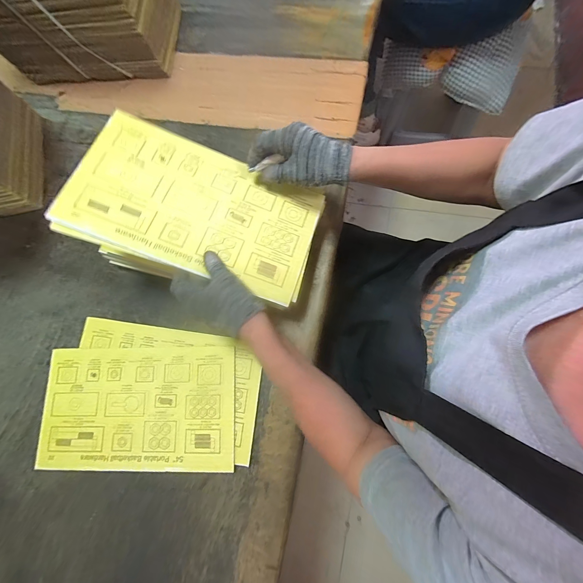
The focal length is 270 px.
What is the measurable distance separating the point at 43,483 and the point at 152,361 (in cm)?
22.2

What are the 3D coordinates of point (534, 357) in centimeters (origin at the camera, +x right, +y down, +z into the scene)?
(15.1, 4.1, 16.6)

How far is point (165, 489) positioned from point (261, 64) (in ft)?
2.451

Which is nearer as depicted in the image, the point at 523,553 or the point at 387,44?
the point at 523,553

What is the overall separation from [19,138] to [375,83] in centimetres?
93.9

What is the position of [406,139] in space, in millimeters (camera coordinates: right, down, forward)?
(448, -593, 1047)

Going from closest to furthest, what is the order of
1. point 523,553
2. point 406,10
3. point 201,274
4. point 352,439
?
point 523,553
point 352,439
point 201,274
point 406,10

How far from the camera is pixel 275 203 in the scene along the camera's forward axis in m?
0.395

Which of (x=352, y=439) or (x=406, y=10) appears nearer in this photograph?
(x=352, y=439)

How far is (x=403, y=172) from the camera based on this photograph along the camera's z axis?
33.8 cm

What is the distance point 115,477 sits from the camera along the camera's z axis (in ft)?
1.265

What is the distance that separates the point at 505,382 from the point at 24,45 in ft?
2.768

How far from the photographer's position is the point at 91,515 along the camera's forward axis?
375 millimetres

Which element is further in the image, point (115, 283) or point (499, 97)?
point (499, 97)

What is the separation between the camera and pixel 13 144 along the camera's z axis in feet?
1.545

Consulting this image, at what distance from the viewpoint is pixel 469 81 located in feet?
2.519

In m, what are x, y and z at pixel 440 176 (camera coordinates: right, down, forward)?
(0.187, -0.144, 0.336)

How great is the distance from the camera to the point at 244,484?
38.0cm

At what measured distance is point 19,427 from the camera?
41.6cm

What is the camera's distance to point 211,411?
40.5 cm

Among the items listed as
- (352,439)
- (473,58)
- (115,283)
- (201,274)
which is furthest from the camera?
(473,58)

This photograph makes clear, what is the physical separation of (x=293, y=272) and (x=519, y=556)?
0.312m

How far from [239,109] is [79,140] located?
0.320 metres
